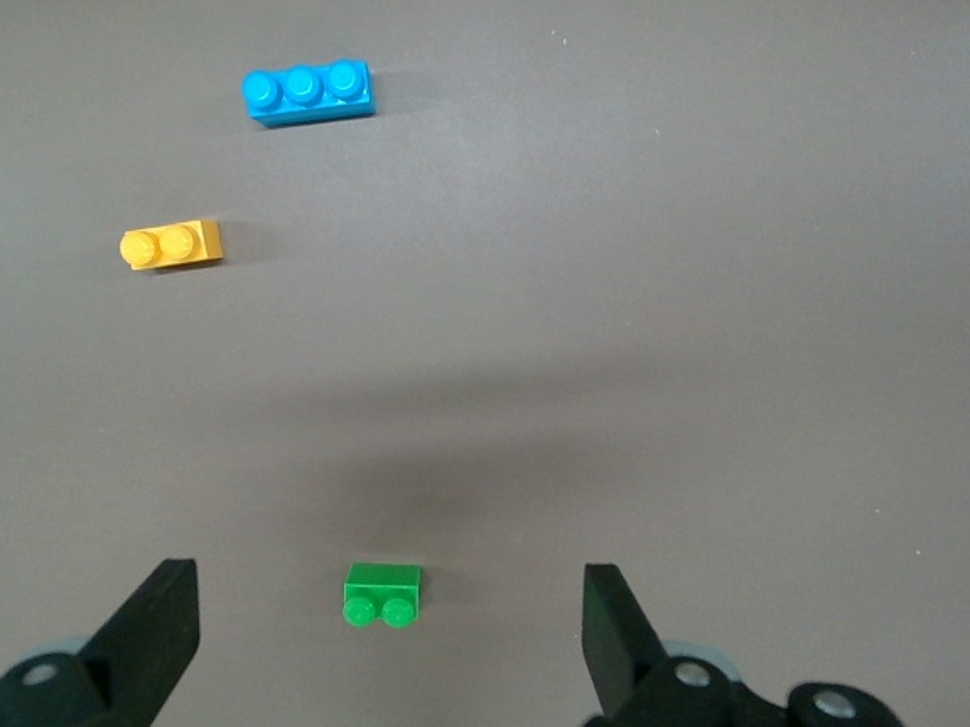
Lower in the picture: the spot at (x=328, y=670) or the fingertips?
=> the spot at (x=328, y=670)
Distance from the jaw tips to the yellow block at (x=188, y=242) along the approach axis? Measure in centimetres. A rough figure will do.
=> 35
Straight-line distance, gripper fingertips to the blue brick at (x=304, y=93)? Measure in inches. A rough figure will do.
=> 16
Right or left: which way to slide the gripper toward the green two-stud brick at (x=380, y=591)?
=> left
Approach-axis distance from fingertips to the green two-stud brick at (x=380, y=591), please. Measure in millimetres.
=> 362
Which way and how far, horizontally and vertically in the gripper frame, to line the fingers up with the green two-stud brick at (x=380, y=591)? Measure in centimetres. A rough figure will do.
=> 4 left and 19 down
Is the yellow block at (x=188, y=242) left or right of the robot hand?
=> left
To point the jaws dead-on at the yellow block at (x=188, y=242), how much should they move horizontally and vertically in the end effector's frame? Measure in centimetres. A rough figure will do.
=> 18 left and 10 up
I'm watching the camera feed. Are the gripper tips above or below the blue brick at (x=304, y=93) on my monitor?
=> below
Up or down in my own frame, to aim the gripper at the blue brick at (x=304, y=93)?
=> up
